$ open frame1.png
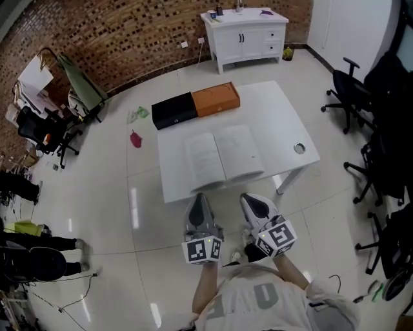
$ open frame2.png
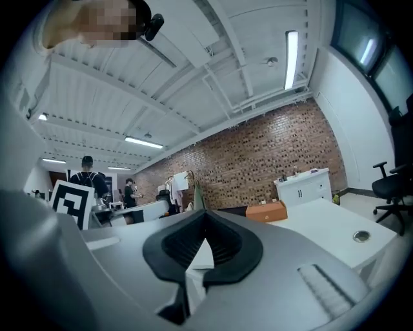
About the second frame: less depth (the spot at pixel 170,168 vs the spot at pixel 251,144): the spot at pixel 251,144
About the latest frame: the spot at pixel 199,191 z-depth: 2.36 m
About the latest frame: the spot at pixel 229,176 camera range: 2.41 m
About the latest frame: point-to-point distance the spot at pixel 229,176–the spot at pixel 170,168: 2.28 m
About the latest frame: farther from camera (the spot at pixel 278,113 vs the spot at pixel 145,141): the spot at pixel 145,141
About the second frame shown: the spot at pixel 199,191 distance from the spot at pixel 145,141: 1.99 m
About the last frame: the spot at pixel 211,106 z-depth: 2.24 m
